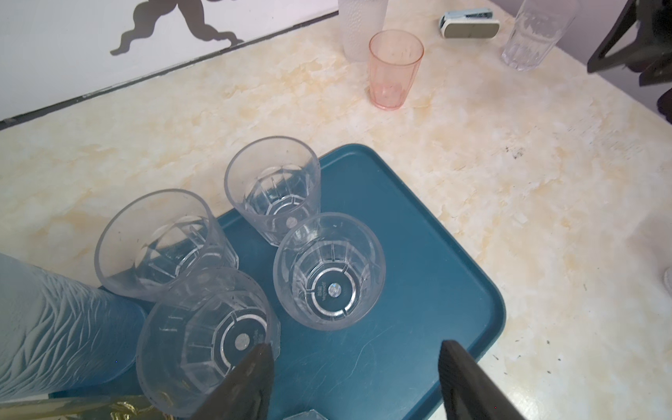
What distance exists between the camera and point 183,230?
27.1 centimetres

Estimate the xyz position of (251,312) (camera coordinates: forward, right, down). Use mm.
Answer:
(268, -83, 94)

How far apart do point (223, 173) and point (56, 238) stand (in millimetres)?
186

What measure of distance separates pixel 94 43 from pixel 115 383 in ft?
1.42

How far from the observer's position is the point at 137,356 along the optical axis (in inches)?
6.92

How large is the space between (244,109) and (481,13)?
0.46m

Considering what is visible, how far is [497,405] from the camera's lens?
6.2 cm

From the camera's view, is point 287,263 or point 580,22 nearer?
point 287,263

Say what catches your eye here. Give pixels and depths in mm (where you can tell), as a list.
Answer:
- ribbed glass (537, 28)
- silver stapler (468, 22): 456 mm

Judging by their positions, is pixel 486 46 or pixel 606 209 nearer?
pixel 606 209

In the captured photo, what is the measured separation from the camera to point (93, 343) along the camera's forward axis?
0.21 m

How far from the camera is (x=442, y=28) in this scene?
1.540 ft

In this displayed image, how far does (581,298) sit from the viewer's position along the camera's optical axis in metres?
0.27

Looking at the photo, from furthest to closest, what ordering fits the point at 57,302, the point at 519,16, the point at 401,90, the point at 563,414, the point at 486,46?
the point at 486,46 → the point at 519,16 → the point at 401,90 → the point at 563,414 → the point at 57,302

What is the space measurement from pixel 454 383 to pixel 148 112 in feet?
1.58

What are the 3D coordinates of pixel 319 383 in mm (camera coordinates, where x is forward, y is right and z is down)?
(244, -14, 148)

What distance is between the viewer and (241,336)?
261 mm

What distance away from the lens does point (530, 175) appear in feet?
1.13
